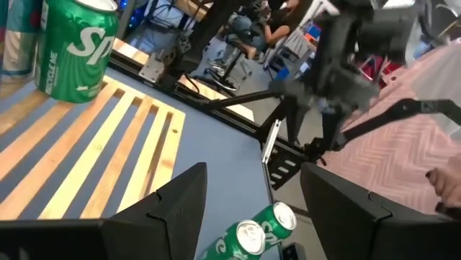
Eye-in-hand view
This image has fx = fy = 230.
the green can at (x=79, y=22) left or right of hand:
left
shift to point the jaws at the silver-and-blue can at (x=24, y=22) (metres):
0.20 to the left, 0.08 up
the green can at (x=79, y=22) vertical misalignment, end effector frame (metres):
0.08 up
